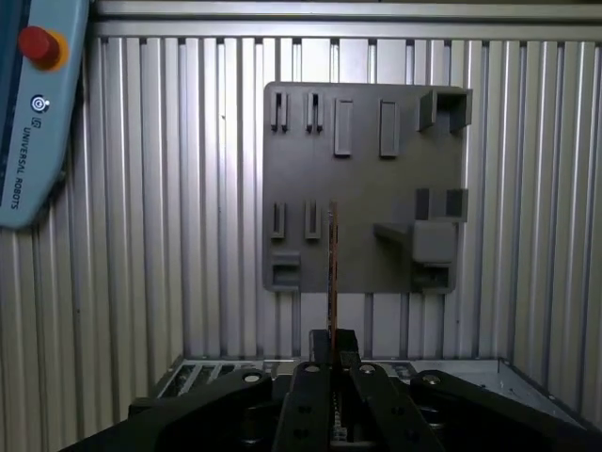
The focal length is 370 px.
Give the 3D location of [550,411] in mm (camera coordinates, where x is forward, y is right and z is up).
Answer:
(313, 212, -154)

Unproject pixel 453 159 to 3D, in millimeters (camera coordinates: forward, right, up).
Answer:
(383, 157, 73)

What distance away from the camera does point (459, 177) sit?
15.15 inches

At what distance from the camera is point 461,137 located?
38.2 centimetres

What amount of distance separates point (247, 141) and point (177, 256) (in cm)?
14.1

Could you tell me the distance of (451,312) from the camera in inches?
15.81

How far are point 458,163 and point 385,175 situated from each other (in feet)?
0.256

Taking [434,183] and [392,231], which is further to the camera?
[434,183]

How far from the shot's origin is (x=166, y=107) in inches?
15.04

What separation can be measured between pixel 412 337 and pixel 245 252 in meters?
0.202

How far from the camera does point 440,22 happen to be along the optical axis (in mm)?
385

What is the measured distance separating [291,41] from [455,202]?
0.764ft

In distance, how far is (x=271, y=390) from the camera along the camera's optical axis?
0.347 feet

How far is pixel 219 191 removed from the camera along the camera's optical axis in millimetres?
389

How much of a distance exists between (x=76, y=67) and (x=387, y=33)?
304mm

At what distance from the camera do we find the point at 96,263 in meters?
0.390

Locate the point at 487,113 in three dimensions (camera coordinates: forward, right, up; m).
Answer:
(0.386, 0.195, 0.122)

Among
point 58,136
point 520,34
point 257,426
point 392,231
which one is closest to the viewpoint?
point 257,426

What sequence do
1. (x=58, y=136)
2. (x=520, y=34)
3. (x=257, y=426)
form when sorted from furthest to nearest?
1. (x=520, y=34)
2. (x=58, y=136)
3. (x=257, y=426)

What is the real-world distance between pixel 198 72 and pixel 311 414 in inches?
14.78

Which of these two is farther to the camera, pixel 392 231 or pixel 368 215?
pixel 368 215

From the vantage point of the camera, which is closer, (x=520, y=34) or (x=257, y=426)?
(x=257, y=426)

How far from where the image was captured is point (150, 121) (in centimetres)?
38.2
